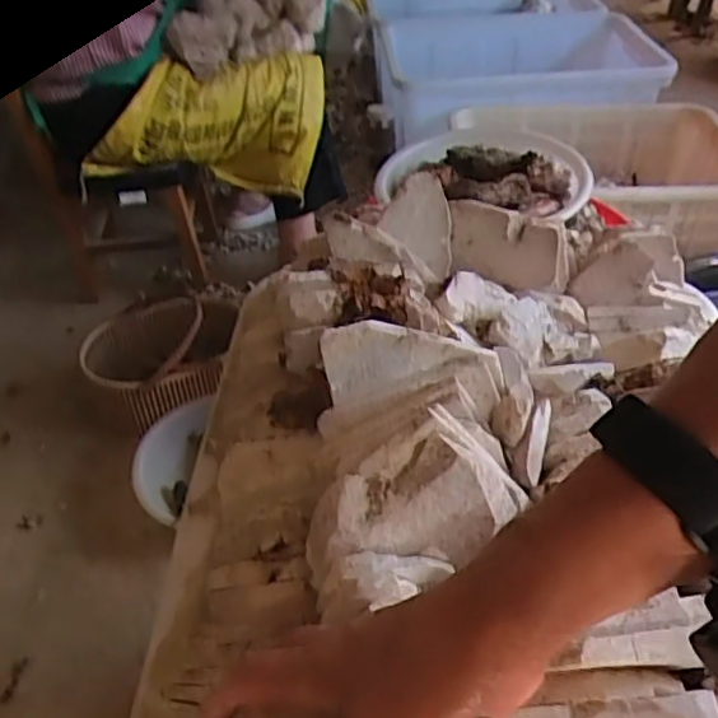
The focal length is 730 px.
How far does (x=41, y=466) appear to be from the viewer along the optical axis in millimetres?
1308

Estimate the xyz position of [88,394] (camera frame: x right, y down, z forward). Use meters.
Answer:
(-0.518, 0.067, 1.393)

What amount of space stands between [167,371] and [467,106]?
3.244ft

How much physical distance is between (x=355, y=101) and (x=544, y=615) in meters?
2.20

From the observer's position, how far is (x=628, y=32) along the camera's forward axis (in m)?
1.75

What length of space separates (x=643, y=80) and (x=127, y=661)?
1.57m

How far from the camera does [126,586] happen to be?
1118 mm

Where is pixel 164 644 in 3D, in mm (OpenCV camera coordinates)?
(-119, 176, 447)

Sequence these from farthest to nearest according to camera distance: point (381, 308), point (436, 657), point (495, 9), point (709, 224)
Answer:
point (495, 9) → point (709, 224) → point (381, 308) → point (436, 657)

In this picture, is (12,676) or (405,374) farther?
(12,676)

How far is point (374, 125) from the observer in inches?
78.30

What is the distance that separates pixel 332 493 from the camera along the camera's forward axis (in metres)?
0.41

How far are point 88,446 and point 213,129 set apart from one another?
2.159ft

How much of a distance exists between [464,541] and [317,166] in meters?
1.23

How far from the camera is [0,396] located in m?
1.51

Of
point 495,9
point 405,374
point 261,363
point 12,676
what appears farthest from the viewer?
point 495,9

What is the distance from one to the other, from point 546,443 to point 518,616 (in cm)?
22.4

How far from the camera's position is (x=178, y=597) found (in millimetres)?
471

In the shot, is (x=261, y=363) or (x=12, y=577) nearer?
(x=261, y=363)

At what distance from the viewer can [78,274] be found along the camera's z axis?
1.66m

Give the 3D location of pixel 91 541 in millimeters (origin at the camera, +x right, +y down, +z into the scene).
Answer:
(-425, 289, 1152)

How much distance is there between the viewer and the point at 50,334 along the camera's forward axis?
5.259 ft

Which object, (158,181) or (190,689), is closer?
(190,689)
